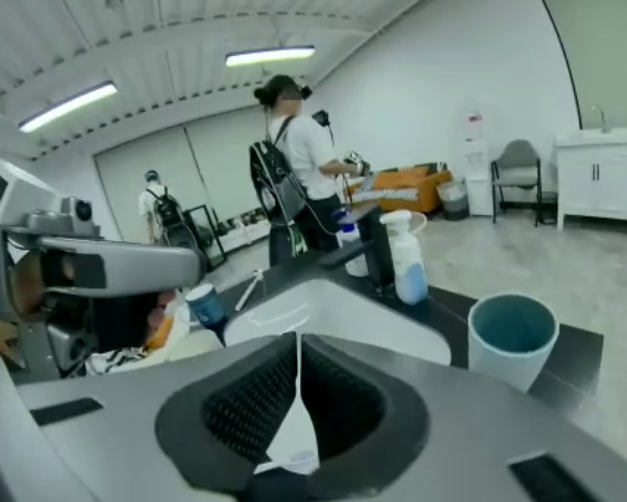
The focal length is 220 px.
camera-to-point at column 215, row 49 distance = 201 centimeters
depth reading for the point at column 409, row 31 = 203 centimeters
range to the point at column 108, row 172 = 285 centimeters
